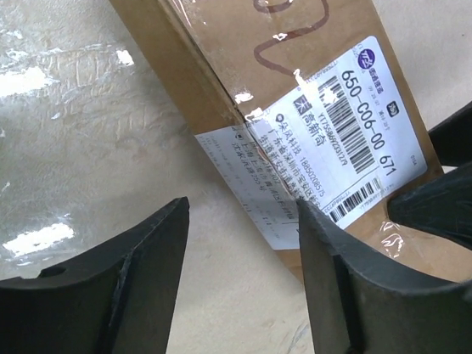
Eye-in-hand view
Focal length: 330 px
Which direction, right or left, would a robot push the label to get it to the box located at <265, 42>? Left
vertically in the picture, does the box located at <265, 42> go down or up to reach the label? Down
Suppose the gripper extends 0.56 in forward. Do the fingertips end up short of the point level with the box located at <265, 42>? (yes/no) Yes
